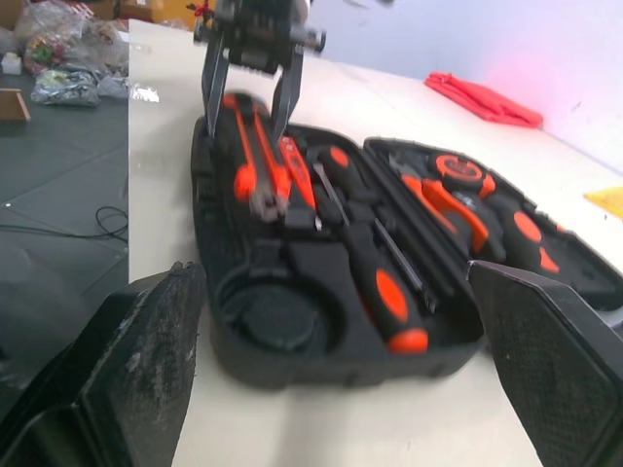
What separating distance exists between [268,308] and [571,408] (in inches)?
5.06

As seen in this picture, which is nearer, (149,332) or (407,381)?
(149,332)

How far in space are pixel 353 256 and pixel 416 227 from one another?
57 millimetres

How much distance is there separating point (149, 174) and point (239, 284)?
12.2 cm

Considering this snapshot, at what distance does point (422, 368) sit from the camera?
0.169 m

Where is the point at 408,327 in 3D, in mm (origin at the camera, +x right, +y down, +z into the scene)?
(45, 42, 178)

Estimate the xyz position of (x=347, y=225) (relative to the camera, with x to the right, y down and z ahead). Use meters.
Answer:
(0.022, -0.007, 0.237)

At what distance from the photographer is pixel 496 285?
0.287ft

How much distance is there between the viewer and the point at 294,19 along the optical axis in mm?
250

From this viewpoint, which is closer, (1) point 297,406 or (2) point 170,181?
(1) point 297,406

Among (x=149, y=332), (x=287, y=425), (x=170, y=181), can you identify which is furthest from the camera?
(x=170, y=181)

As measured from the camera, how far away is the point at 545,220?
1.012 feet

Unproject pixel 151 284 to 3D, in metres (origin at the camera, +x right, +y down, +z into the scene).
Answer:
(-0.032, 0.010, 0.076)

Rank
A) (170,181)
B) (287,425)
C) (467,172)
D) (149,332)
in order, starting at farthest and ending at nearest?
(467,172)
(170,181)
(287,425)
(149,332)

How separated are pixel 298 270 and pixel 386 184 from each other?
12.4 cm

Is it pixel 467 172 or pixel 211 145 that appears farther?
pixel 467 172

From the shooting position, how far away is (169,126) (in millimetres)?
321

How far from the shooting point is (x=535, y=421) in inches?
2.82

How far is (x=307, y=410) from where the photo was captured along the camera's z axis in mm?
153

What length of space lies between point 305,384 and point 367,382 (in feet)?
0.090

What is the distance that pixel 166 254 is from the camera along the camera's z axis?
0.200m

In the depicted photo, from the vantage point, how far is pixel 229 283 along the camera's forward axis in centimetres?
17.8
